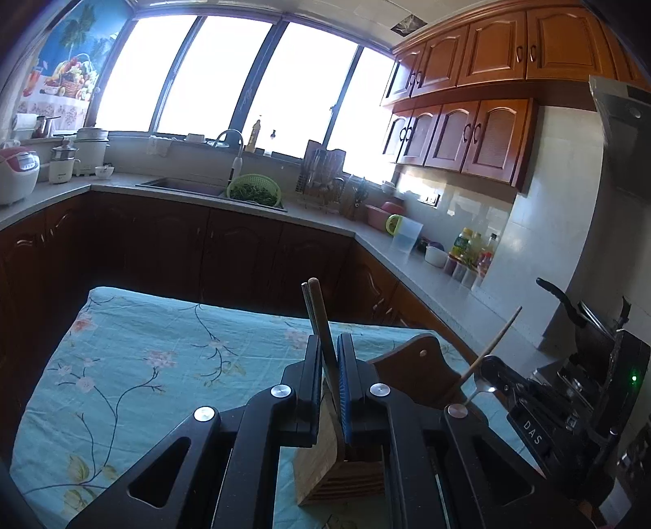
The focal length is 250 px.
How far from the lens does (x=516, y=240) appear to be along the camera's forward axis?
2.364 ft

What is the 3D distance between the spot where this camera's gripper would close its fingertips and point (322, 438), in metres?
0.08

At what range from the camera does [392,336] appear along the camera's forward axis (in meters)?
0.52

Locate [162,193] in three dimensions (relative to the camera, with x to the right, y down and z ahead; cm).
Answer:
(-75.1, -38.2, 89.0)

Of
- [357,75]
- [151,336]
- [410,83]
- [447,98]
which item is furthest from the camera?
[357,75]

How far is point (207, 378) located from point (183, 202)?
95.3cm

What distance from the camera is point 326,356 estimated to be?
0.386 ft

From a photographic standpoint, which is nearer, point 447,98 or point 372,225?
point 447,98

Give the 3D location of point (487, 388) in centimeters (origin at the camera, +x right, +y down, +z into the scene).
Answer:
(14.5, 10.2, 18.2)

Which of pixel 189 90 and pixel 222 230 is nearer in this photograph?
pixel 222 230

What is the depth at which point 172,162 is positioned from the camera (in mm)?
1253

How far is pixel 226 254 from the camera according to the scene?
1115 mm

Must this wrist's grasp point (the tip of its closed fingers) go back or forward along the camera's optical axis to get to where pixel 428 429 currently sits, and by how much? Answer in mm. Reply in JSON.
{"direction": "back", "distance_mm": 69}

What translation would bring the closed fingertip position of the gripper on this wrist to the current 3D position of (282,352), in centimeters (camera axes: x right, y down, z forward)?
(-7.3, 8.1, 24.5)

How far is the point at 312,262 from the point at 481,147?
3.254 feet

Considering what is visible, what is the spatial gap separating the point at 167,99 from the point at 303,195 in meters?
1.33

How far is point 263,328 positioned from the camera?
41.1 cm

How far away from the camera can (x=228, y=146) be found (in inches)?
53.66

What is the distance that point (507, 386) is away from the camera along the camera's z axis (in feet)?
0.53

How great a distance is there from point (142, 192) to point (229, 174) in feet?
2.10

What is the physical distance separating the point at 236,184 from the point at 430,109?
1.22m

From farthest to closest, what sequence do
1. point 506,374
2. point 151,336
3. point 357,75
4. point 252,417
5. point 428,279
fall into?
point 357,75, point 428,279, point 151,336, point 506,374, point 252,417

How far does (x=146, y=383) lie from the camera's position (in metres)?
0.23

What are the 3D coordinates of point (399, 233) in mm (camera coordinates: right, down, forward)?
(335, -217, 1156)

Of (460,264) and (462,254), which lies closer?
(460,264)

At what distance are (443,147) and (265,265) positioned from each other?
43.23 inches

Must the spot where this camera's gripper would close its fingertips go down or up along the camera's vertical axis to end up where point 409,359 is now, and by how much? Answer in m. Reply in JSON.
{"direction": "down", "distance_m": 0.028}
